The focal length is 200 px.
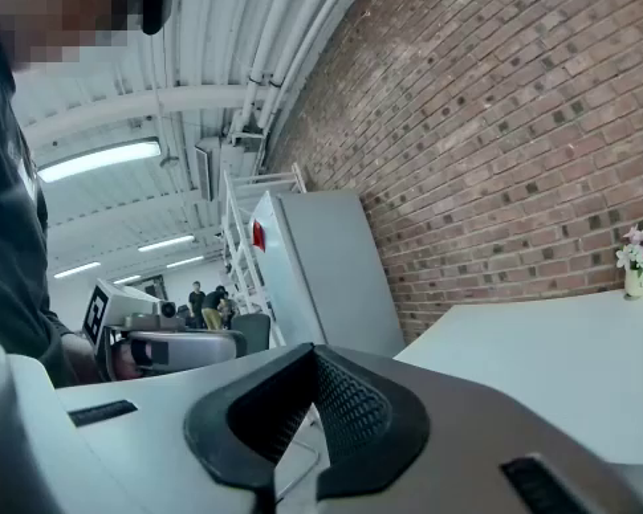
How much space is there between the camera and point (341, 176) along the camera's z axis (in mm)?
1276

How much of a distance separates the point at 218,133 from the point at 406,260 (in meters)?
2.369

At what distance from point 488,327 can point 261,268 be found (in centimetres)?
110.5

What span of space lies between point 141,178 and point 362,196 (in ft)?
9.597

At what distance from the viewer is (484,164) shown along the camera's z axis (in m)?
0.588

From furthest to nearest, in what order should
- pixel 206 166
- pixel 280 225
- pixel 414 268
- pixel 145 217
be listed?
1. pixel 145 217
2. pixel 206 166
3. pixel 414 268
4. pixel 280 225

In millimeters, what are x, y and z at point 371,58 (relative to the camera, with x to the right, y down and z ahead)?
(280, -1047, 769)

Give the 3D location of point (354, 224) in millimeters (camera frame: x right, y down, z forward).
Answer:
(179, -174, 1061)

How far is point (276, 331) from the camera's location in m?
1.282

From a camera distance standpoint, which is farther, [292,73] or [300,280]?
[292,73]

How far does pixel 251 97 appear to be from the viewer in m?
1.225

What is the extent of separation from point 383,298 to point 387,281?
5.55 inches

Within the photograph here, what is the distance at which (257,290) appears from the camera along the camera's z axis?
1.263 meters

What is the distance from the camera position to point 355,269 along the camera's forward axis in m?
1.016

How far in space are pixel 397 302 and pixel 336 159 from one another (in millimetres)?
1007

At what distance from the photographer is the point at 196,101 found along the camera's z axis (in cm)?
124.5

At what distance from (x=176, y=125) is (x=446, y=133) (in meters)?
2.368

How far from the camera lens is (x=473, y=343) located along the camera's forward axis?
0.537 meters

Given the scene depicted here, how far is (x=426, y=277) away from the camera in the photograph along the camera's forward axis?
0.956 m

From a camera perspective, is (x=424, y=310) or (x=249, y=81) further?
(x=249, y=81)

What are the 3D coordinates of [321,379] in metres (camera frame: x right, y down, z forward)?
(0.000, 0.066, 0.100)

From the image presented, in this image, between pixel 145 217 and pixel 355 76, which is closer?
pixel 355 76

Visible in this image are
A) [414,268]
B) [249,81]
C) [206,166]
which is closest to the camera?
[414,268]
